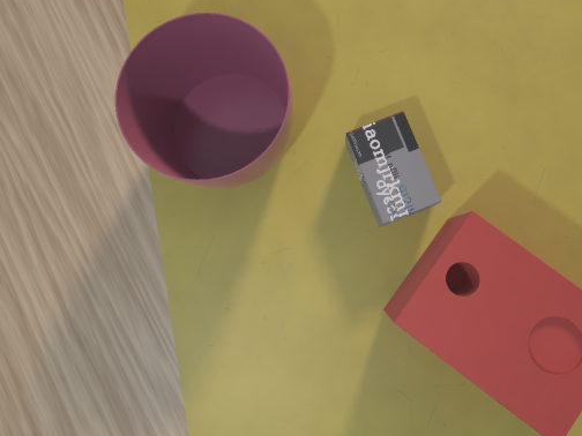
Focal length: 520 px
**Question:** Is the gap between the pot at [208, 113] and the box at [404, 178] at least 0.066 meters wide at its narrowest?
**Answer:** No

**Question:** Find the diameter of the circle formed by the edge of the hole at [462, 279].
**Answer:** 0.021 meters

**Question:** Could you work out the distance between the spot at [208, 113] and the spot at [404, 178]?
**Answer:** 0.167 meters

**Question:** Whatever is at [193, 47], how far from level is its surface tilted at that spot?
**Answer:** 85 degrees

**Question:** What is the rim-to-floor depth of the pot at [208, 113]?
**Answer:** 0.089 meters

